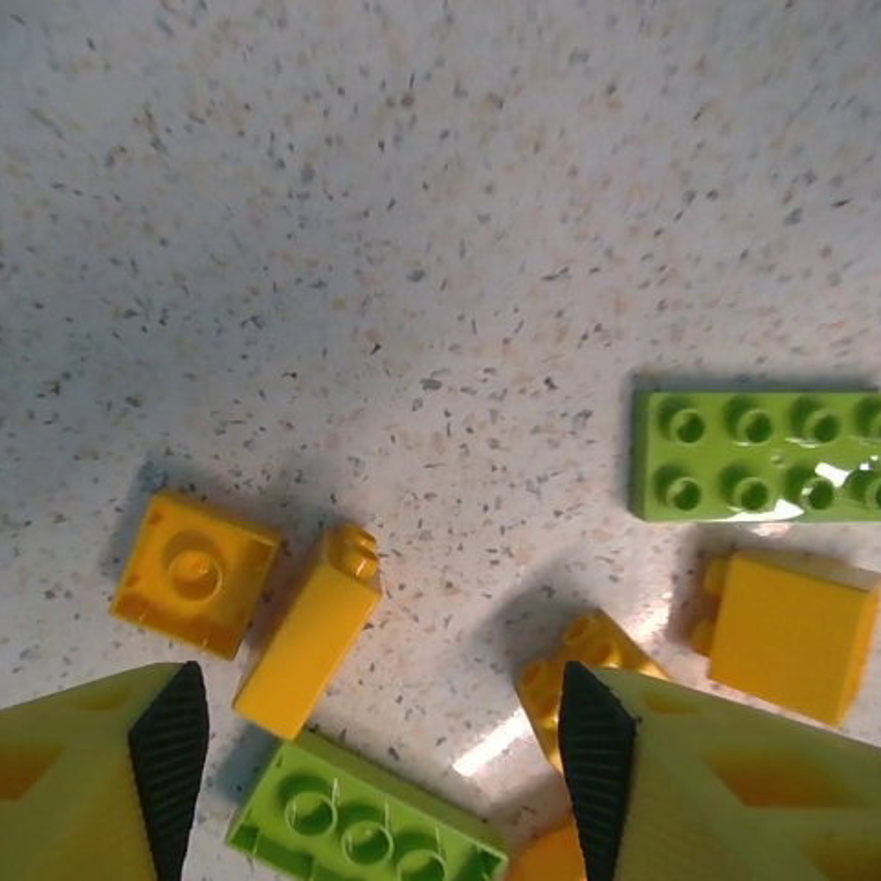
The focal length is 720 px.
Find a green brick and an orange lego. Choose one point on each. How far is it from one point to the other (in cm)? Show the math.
Green brick: at (812, 457), depth ≈ 17.0 cm
Orange lego: at (200, 560), depth ≈ 16.7 cm
Offset across the image ≈ 14.7 cm
Depth offset = 17.0 - 16.7 = 0.3 cm
Distance = √(offset across the image² + depth offset²) = √(14.7² + 0.3²) = 14.7 cm
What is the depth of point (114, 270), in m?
0.171
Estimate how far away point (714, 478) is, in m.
0.170
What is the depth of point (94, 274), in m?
0.171
